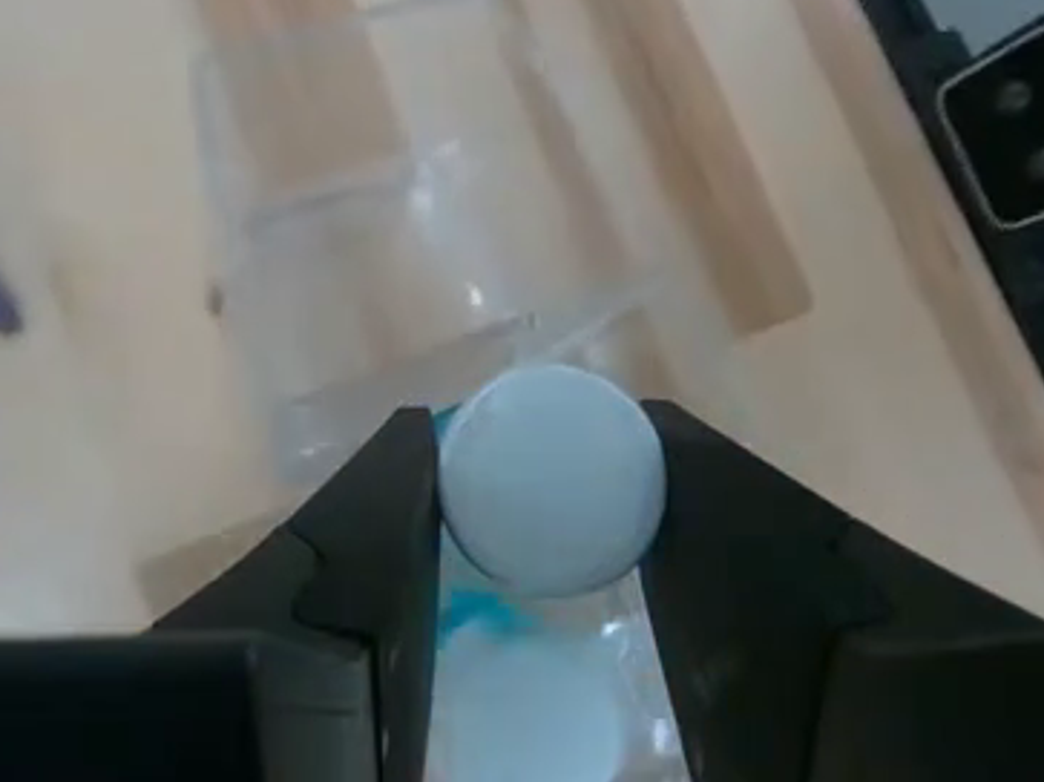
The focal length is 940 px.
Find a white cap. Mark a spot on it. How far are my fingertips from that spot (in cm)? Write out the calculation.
Where the fingertips would meet: pixel (543, 441), depth ≈ 11.0 cm
White cap: pixel (550, 444), depth ≈ 9.0 cm
Forward = object depth − fingertip depth = 9.0 − 11.0 = -2.0 cm
Right of the fingertips ≈ -0.1 cm
Down from the fingertips ≈ -0.3 cm
Distance = √(forward² + right² + down²) = √((-2.0)² + (-0.1)² + (-0.3)²) = 2.0 cm
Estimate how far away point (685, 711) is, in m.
0.08
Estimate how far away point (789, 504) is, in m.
0.08
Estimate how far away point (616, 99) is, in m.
0.25
